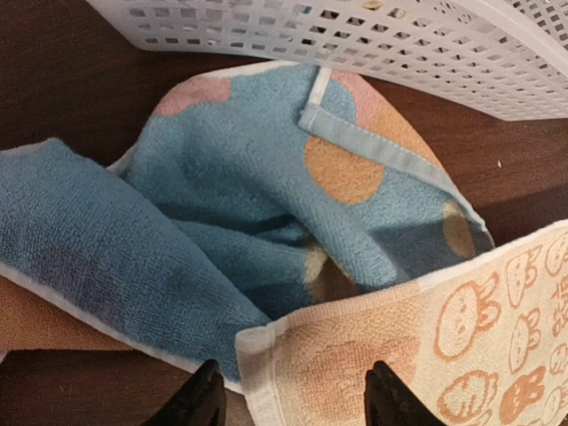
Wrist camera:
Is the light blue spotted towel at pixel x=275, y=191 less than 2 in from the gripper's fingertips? no
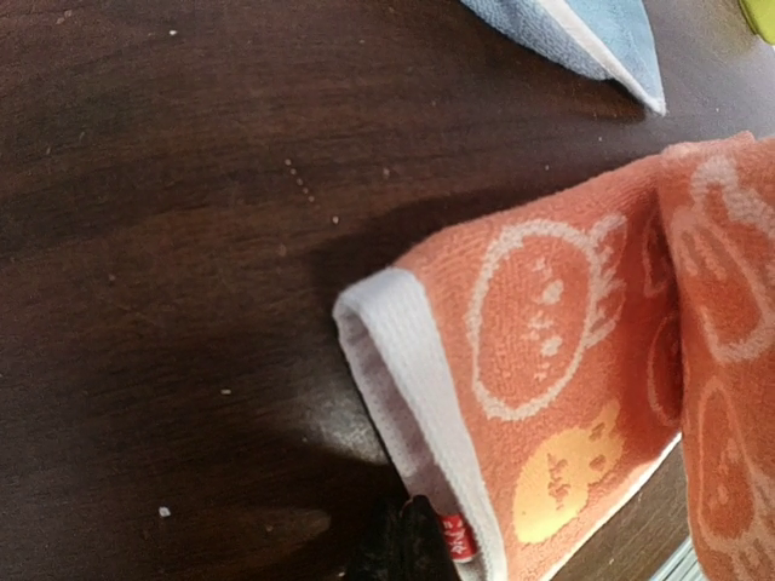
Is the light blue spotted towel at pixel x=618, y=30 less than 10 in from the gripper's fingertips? yes
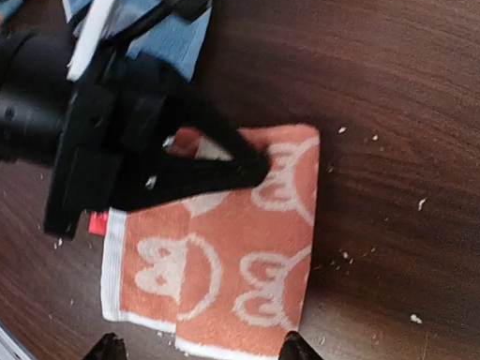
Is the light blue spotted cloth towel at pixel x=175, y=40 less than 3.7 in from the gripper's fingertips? no
